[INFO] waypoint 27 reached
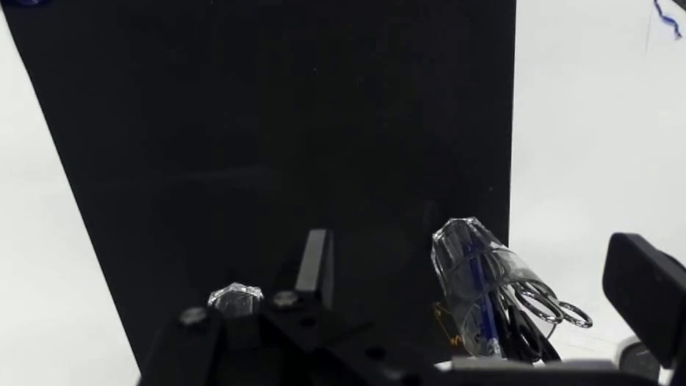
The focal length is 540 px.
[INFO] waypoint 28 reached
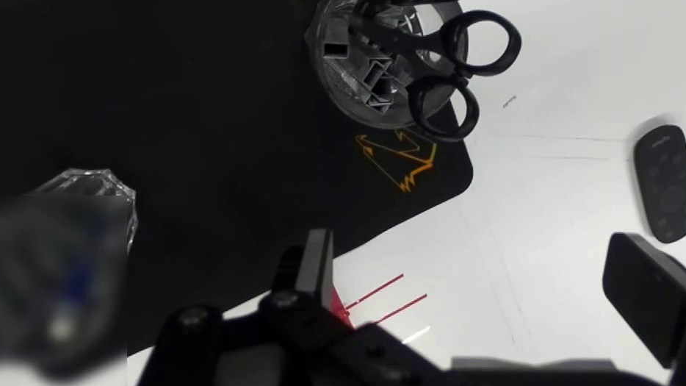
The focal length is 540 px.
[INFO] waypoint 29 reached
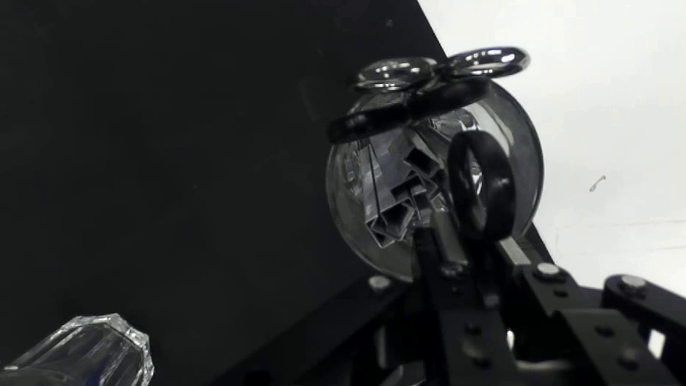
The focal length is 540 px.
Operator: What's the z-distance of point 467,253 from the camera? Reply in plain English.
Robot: 5.5 inches or so.
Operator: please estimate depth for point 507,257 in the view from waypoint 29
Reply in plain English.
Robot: 5.5 inches.
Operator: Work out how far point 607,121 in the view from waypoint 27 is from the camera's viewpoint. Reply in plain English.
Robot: I'd estimate 18.5 inches.
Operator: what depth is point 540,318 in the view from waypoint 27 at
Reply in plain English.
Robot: About 16.1 inches from the camera.
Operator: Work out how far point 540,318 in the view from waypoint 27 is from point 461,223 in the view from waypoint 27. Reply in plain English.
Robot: About 4.5 inches.
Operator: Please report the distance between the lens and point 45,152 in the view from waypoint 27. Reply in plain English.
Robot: Its depth is about 17.1 inches.
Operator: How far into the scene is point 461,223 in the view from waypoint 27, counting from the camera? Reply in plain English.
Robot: 19.3 inches or so.
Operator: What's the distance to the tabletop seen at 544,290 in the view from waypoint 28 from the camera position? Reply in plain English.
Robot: Approximately 19.5 inches.
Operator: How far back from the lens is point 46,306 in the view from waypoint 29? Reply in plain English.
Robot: Its depth is about 13.4 inches.
